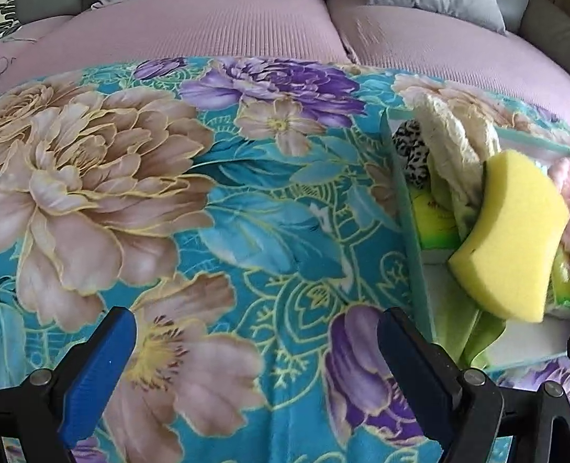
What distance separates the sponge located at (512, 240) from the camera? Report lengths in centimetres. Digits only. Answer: 15.1
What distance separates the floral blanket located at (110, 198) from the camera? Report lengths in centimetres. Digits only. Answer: 23.3
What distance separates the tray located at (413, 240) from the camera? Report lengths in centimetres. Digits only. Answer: 20.2
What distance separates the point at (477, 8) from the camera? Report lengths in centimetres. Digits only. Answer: 56.6
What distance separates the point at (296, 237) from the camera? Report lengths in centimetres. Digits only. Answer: 22.3
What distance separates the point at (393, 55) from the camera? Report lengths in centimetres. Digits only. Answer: 44.8
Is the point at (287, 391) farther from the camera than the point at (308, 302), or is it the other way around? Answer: point at (308, 302)
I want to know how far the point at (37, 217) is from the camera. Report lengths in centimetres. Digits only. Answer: 21.8
